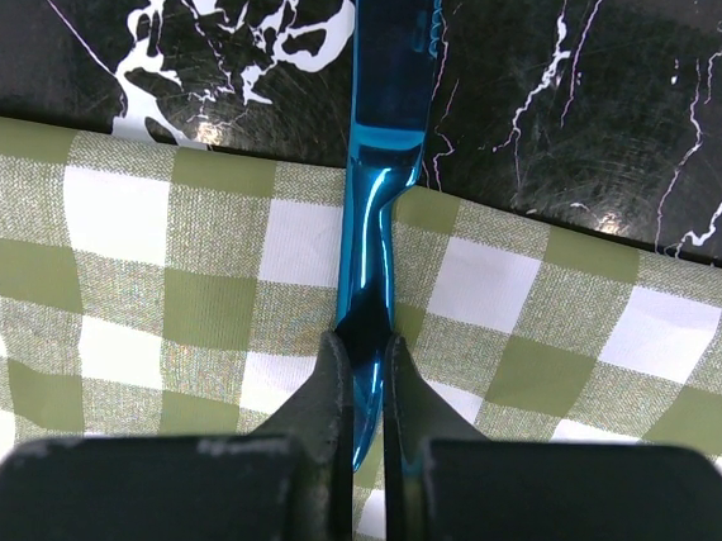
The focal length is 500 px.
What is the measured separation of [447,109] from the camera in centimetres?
12.8

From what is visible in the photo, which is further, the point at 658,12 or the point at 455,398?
the point at 455,398

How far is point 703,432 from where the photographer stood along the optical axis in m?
0.15

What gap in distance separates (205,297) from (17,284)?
0.06 m

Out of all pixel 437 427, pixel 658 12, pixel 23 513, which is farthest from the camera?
pixel 658 12

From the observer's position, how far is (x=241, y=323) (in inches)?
5.69

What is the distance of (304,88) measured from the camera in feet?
0.42

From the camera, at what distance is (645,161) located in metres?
0.13

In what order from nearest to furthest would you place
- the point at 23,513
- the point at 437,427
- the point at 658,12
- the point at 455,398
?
the point at 23,513, the point at 437,427, the point at 658,12, the point at 455,398

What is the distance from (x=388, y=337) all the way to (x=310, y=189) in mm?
47

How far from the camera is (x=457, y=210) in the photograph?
13.4 cm

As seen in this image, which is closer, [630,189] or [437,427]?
[437,427]

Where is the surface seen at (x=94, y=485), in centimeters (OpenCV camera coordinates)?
(-1.8, 1.4, 3.3)

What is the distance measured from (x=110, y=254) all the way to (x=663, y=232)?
15.2 centimetres

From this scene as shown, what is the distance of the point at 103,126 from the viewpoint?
13.4 centimetres

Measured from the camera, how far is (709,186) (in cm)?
13.1

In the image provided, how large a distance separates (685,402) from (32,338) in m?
0.20

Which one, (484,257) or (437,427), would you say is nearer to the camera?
(437,427)

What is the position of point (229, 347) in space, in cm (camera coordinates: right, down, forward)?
(-3.9, 2.3, 14.8)

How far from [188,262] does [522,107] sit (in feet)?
0.32

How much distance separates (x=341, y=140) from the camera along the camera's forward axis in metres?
0.13

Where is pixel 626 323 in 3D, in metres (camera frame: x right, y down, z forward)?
(0.075, 0.015, 0.136)

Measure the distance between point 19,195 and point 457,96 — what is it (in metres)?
0.11
